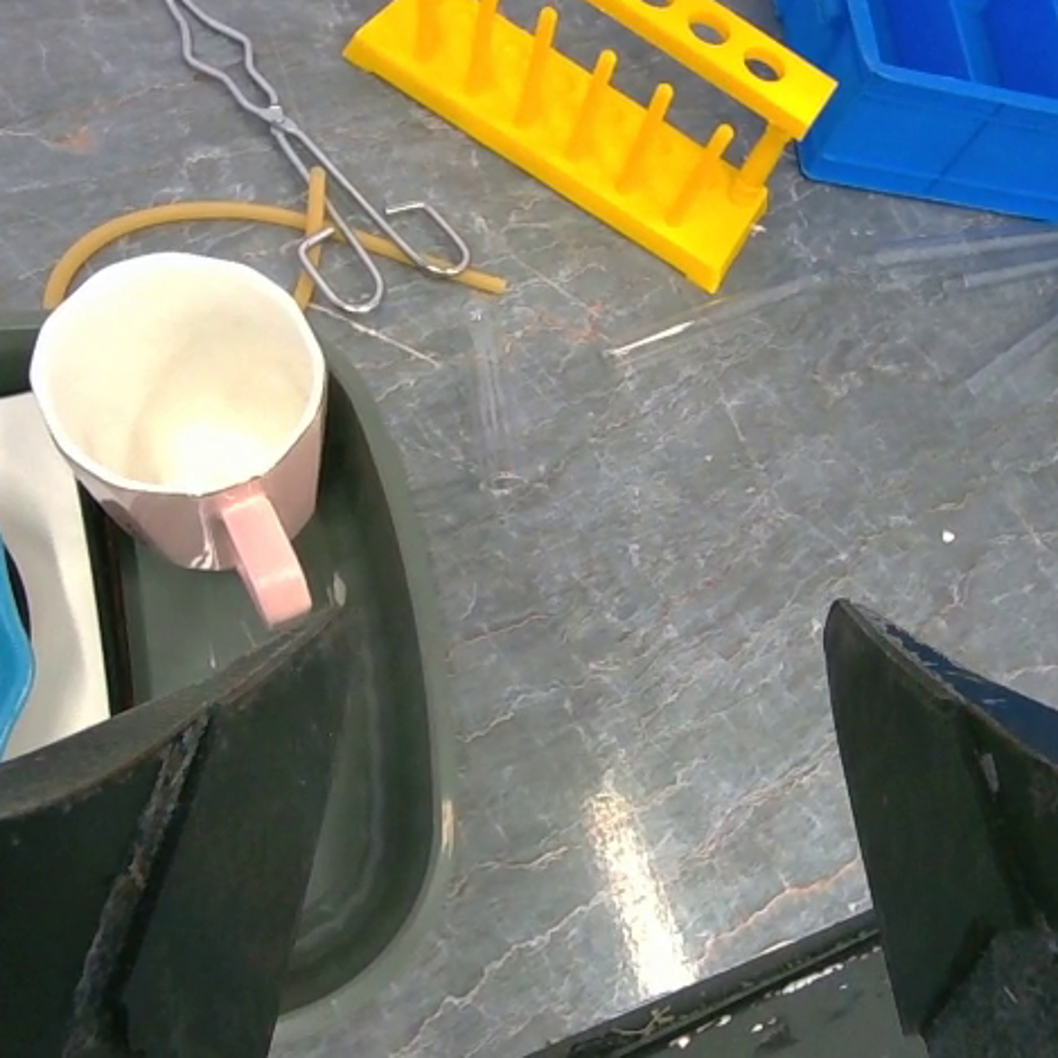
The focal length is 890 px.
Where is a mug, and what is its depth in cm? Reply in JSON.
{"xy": [177, 371], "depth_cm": 32.2}
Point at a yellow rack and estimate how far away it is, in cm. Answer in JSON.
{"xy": [488, 75], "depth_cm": 47.0}
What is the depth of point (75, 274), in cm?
38.9
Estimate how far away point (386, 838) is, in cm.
32.9
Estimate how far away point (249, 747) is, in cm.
10.5
